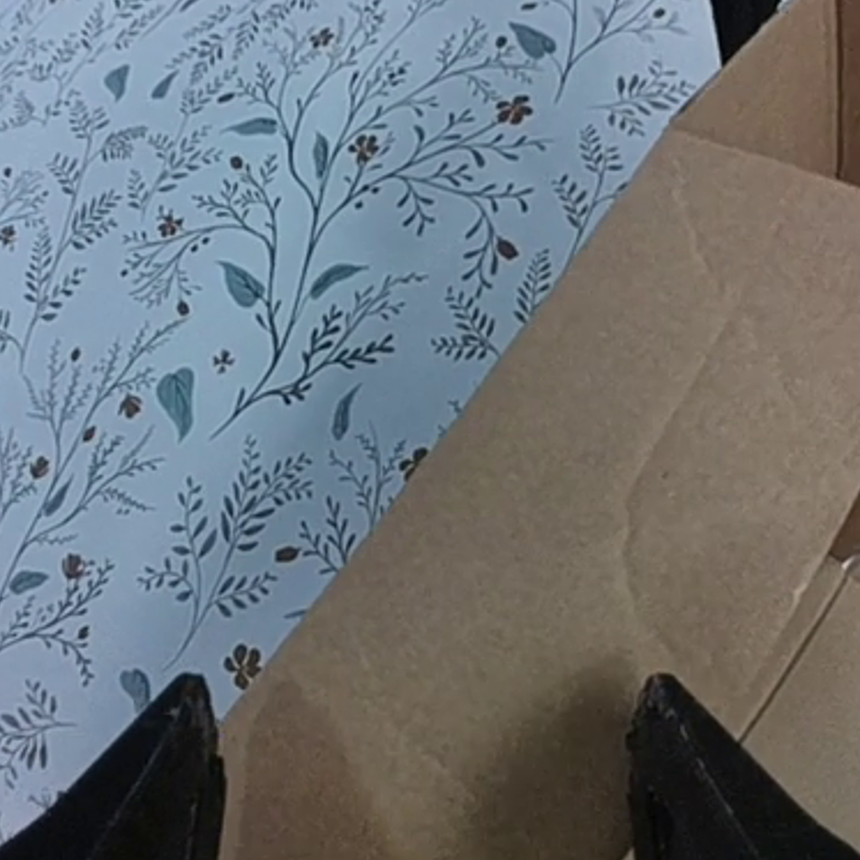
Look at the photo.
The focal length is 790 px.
The distance separating the box seen at (646, 501) from the fingertips is 4.3 centimetres.
